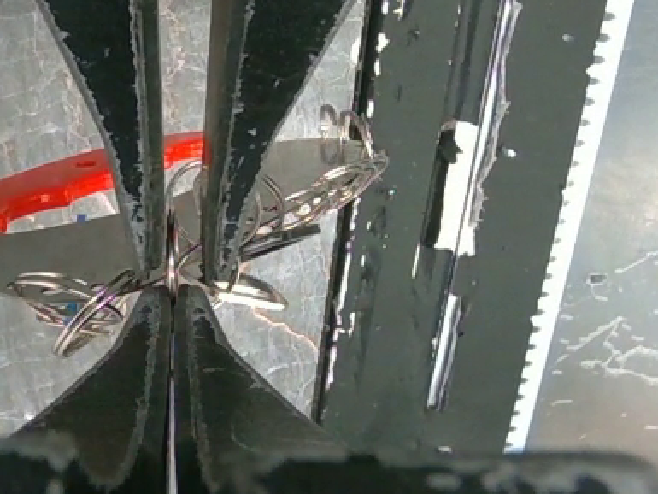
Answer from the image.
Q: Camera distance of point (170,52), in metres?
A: 0.35
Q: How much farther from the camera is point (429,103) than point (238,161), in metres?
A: 0.27
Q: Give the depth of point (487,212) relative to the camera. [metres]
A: 0.42
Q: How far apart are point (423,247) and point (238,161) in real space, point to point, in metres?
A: 0.31
